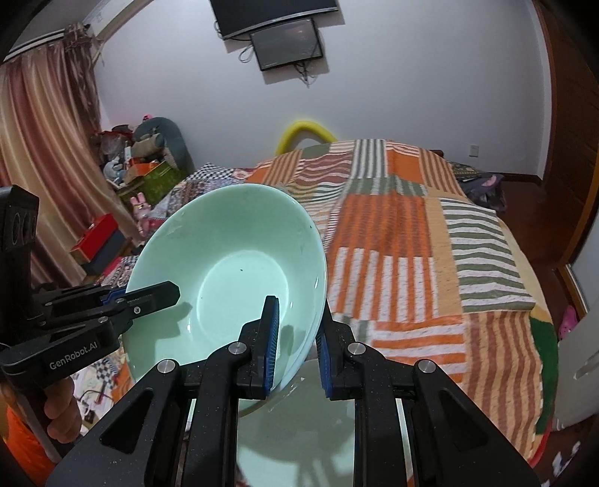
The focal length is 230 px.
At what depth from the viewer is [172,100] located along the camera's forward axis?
1.300 metres

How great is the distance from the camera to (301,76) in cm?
114.3

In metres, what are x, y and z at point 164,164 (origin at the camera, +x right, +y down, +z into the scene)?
(-0.940, -0.621, 1.429)

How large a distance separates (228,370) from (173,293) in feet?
0.357

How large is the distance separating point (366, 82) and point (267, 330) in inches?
60.41

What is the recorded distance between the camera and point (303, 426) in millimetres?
193

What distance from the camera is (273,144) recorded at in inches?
59.13

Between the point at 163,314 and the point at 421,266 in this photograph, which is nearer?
the point at 163,314

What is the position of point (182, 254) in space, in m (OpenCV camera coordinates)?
(-0.086, 0.004, 0.166)

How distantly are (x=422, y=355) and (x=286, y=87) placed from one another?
1525 millimetres

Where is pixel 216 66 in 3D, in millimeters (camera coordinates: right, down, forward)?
(-510, -1213, 1125)

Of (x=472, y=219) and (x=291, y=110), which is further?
(x=291, y=110)

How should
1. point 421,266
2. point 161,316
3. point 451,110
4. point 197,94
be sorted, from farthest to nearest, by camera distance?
point 197,94
point 451,110
point 421,266
point 161,316

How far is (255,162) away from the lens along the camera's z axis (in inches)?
63.76

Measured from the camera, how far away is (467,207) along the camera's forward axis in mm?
341

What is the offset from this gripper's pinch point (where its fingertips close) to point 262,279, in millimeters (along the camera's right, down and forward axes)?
(-21, -16, 25)

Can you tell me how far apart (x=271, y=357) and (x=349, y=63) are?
1.541 metres

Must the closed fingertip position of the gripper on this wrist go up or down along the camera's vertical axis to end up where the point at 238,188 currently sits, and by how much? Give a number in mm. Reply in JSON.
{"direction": "up", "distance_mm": 77}

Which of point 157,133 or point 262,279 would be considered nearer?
point 262,279

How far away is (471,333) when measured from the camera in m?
0.193

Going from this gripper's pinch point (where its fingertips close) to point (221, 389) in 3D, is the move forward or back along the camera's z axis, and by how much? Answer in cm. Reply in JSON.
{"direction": "back", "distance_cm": 7.4}

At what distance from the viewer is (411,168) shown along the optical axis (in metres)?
0.576

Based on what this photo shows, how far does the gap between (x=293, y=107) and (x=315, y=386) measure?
4.979 ft

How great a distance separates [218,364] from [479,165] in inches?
79.29

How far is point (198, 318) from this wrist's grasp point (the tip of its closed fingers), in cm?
7.7

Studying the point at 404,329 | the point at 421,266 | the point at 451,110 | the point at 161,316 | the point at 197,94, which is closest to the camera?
the point at 161,316

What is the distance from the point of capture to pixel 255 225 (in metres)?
0.156
